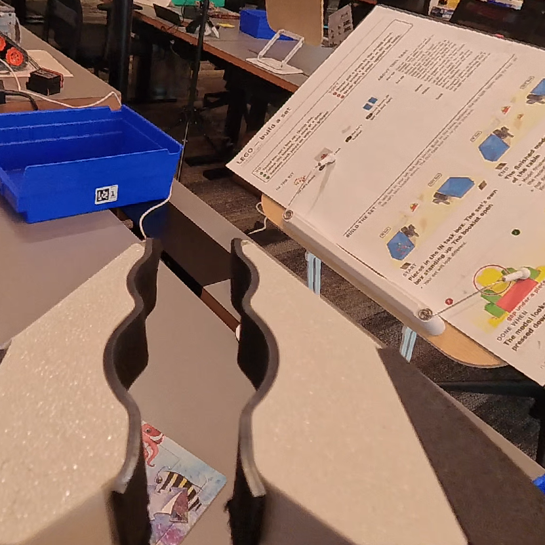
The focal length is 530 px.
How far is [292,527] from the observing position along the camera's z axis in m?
0.068

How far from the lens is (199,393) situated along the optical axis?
1.925ft

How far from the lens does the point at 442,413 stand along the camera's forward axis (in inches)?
3.39

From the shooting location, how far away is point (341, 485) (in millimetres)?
71

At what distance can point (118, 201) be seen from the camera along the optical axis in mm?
878

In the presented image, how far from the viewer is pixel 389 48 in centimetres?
68.4

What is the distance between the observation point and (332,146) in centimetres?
65.0
